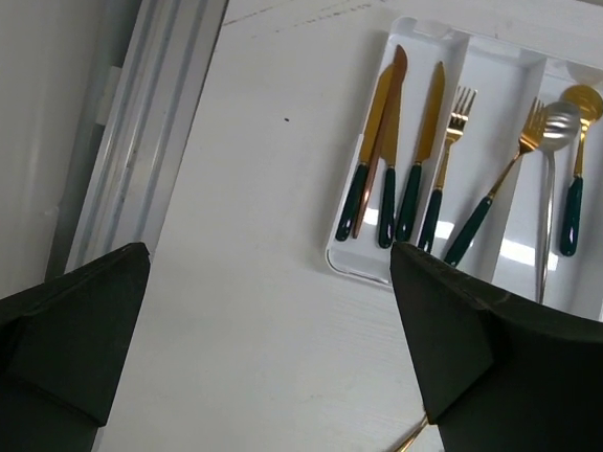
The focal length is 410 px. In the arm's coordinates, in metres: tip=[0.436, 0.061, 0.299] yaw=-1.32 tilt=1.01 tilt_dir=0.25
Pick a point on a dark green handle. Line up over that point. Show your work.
Dark green handle: at (574, 200)
Going straight down, the gripper lands at: (277, 254)
Gap right in the picture ≈ 0.306 m
Gap up in the picture ≈ 0.053 m
Picture right, in the arm's axes = (cos(yaw), sin(yaw)) = (cos(-1.32), sin(-1.32)) = (0.248, -0.969)
Picture up, in the arm's axes = (-sin(yaw), cos(yaw)) = (0.969, 0.248)
Move = gap right × picture right + gap up × picture up = 0.306 × (0.248, -0.969) + 0.053 × (0.969, 0.248) = (0.127, -0.283) m
Goal = tip + move = (0.436, 0.061) + (0.127, -0.283) = (0.563, -0.222) m
Distance to move = √(0.127² + (-0.283)²) = 0.310 m
Lined up to begin with (within 0.02 m)? 0.310 ≥ 0.02, so no
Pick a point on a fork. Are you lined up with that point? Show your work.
Fork: at (534, 128)
Going straight down, the gripper lands at: (277, 254)
Gap right in the picture ≈ 0.257 m
Gap up in the picture ≈ 0.123 m
Picture right, in the arm's axes = (cos(yaw), sin(yaw)) = (cos(-1.32), sin(-1.32)) = (0.248, -0.969)
Picture up, in the arm's axes = (-sin(yaw), cos(yaw)) = (0.969, 0.248)
Move = gap right × picture right + gap up × picture up = 0.257 × (0.248, -0.969) + 0.123 × (0.969, 0.248) = (0.183, -0.219) m
Goal = tip + move = (0.436, 0.061) + (0.183, -0.219) = (0.619, -0.158) m
Distance to move = √(0.183² + (-0.219)²) = 0.285 m
Lined up (within 0.02 m)? 0.285 ≥ 0.02, so no
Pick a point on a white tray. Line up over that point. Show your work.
White tray: at (508, 74)
Going straight down, the gripper lands at: (277, 254)
Gap right in the picture ≈ 0.248 m
Gap up in the picture ≈ 0.190 m
Picture right, in the arm's axes = (cos(yaw), sin(yaw)) = (cos(-1.32), sin(-1.32)) = (0.248, -0.969)
Picture up, in the arm's axes = (-sin(yaw), cos(yaw)) = (0.969, 0.248)
Move = gap right × picture right + gap up × picture up = 0.248 × (0.248, -0.969) + 0.190 × (0.969, 0.248) = (0.246, -0.193) m
Goal = tip + move = (0.436, 0.061) + (0.246, -0.193) = (0.682, -0.132) m
Distance to move = √(0.246² + (-0.193)²) = 0.313 m
Lined up to begin with (within 0.02 m)? 0.313 ≥ 0.02, so no
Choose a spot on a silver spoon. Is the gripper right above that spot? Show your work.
Silver spoon: at (562, 128)
Going straight down, the gripper lands at: (277, 254)
Gap right in the picture ≈ 0.289 m
Gap up in the picture ≈ 0.125 m
Picture right, in the arm's axes = (cos(yaw), sin(yaw)) = (cos(-1.32), sin(-1.32)) = (0.248, -0.969)
Picture up, in the arm's axes = (-sin(yaw), cos(yaw)) = (0.969, 0.248)
Move = gap right × picture right + gap up × picture up = 0.289 × (0.248, -0.969) + 0.125 × (0.969, 0.248) = (0.193, -0.249) m
Goal = tip + move = (0.436, 0.061) + (0.193, -0.249) = (0.629, -0.188) m
Distance to move = √(0.193² + (-0.249)²) = 0.315 m
Lined up (within 0.02 m)? 0.315 ≥ 0.02, so no
